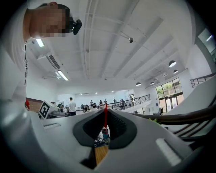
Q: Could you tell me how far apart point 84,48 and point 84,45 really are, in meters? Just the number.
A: 0.14
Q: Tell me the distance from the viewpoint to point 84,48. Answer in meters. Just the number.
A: 1.88
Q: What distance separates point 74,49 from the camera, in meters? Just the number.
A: 1.88
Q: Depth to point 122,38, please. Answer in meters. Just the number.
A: 1.97
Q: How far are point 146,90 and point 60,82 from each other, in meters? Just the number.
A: 10.49
